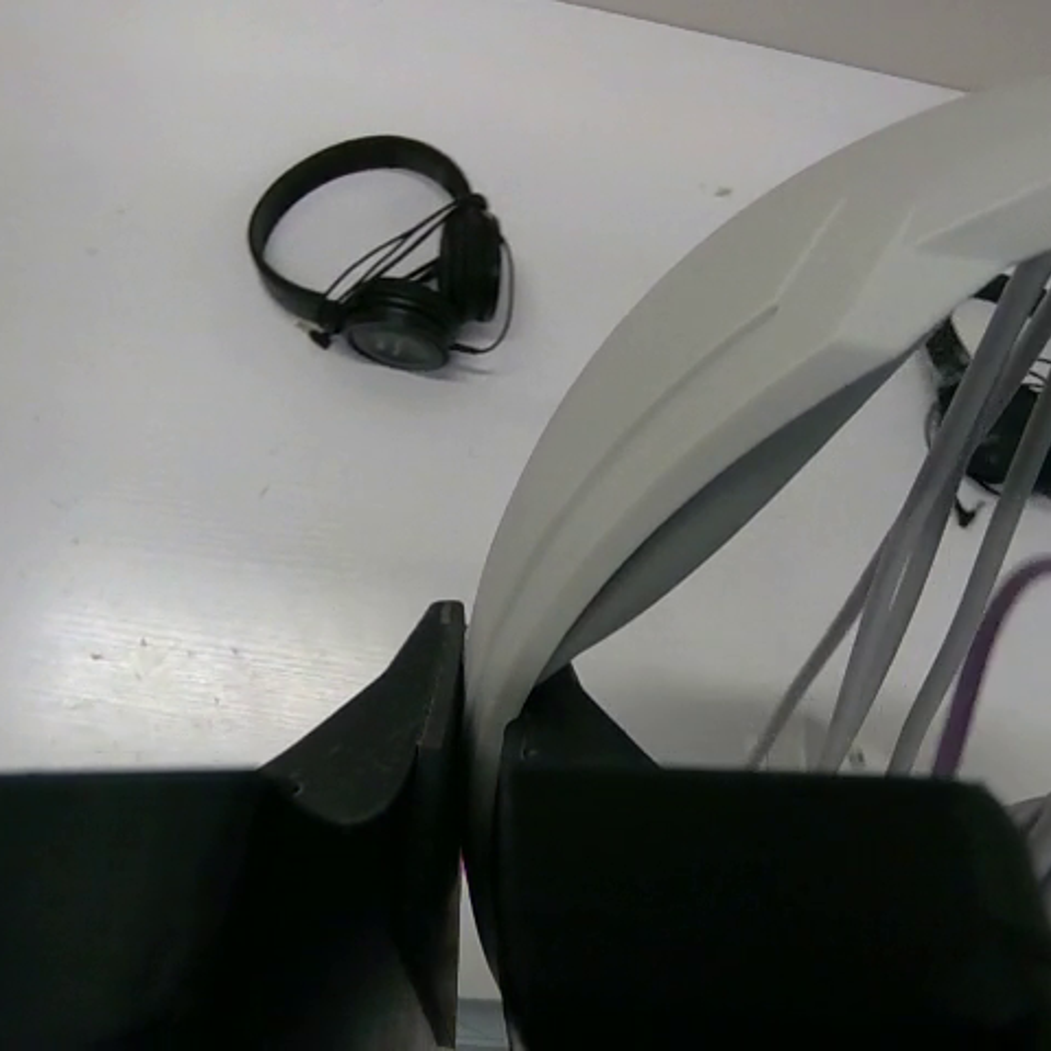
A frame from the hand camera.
Q1. Please state which is bigger in real life, the padded earcup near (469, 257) or the headphones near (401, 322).
A1. the headphones

Q2. Hey, how would you shift the padded earcup near (469, 257) so it ends up where the headphones near (401, 322) is? Use the camera's left/right, up/down and forward/back.
A2. left: 3.9 centimetres, down: 4.1 centimetres, back: 0.8 centimetres

